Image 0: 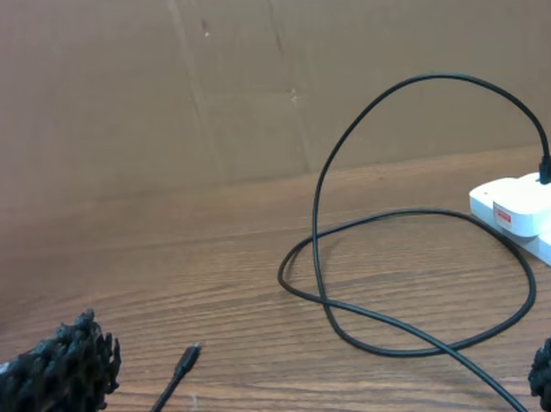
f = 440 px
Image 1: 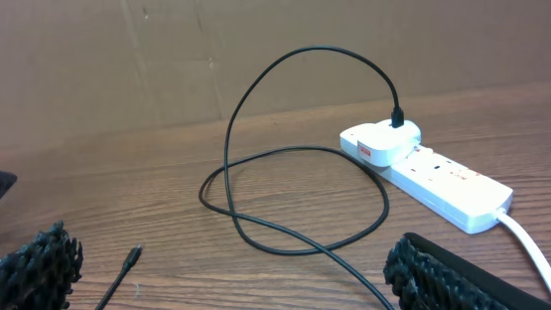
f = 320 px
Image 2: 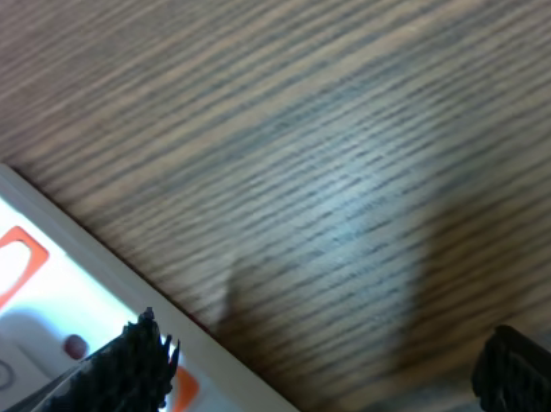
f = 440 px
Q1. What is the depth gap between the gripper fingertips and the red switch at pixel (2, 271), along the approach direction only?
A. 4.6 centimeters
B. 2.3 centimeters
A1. B

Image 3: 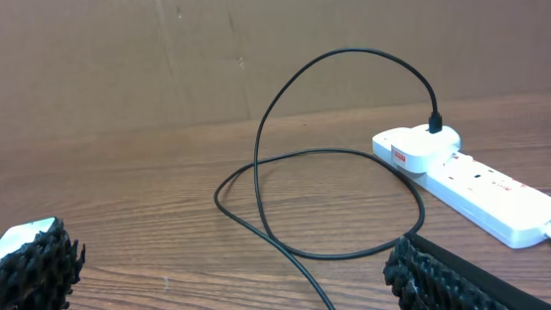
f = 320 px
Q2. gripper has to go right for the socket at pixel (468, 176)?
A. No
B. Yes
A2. B

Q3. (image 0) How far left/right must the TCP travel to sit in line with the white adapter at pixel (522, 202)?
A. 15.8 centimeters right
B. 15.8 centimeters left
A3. A

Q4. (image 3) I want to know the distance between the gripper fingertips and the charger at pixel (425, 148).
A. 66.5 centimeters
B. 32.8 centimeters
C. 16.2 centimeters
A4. B

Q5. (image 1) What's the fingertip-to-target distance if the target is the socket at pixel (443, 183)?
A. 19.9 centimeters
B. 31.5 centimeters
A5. B

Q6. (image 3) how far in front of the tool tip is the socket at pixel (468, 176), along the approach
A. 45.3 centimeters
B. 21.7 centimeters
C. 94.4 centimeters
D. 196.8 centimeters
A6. B

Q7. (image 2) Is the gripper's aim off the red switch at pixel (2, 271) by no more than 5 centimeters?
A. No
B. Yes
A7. A

